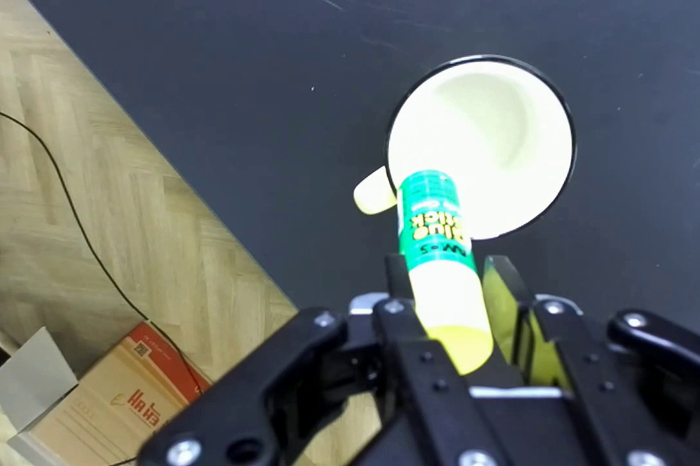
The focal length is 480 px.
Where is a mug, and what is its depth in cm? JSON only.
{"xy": [480, 123], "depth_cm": 23.3}
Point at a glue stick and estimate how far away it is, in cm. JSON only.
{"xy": [434, 240], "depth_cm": 17.7}
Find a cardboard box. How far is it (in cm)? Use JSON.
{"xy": [85, 421], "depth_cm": 108.1}
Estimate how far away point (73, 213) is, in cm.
126.9
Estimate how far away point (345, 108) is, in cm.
32.7
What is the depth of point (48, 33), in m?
1.09
